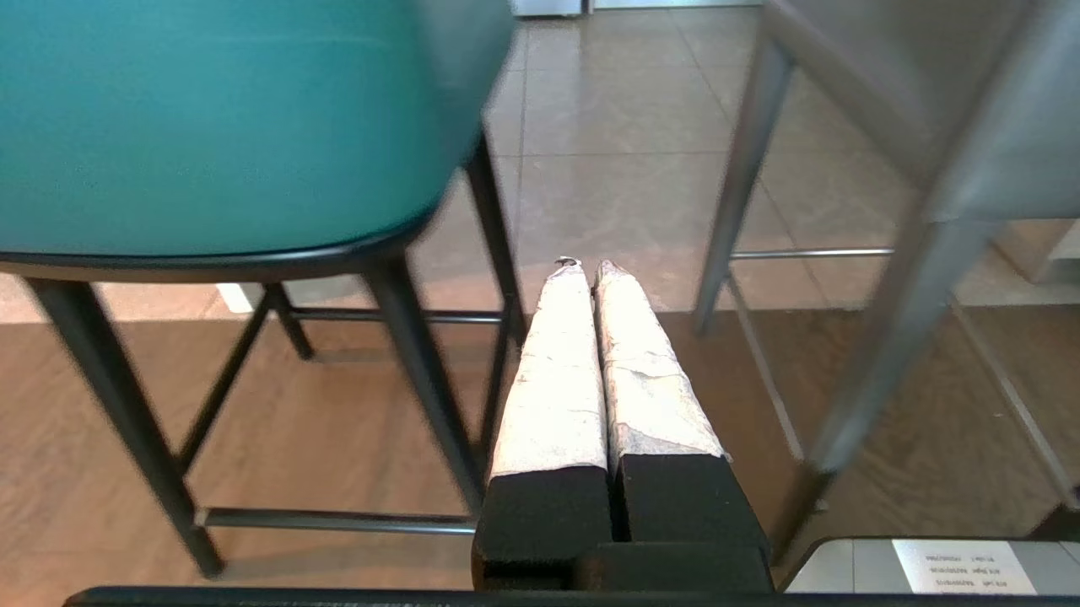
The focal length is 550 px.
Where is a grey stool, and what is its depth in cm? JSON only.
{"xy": [920, 72], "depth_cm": 40.8}
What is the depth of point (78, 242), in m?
0.300
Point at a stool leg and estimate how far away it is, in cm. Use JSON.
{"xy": [69, 302], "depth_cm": 43.3}
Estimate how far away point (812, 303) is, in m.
1.050
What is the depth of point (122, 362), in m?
0.492
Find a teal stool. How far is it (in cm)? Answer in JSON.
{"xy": [241, 133], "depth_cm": 24.5}
